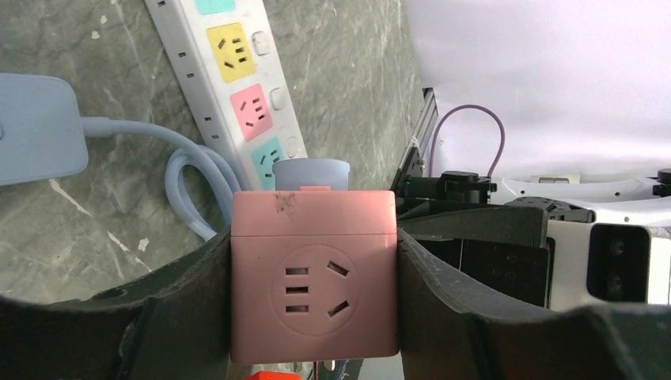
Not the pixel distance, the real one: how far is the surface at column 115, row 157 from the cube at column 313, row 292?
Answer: Around 0.154 m.
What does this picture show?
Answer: A gripper holds a pink cube-shaped power socket above a grey marbled surface, with a white power strip and a light blue cable nearby.
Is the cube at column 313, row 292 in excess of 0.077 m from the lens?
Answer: yes
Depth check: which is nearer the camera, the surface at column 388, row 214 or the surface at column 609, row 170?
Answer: The closer one is the surface at column 388, row 214.
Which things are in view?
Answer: A pink cube-shaped socket, a white power strip with coloured outlets, a light blue cable with a block on its end, black gripper fingers, part of another robotic device and a grey marbled surface.
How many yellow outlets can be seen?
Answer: One
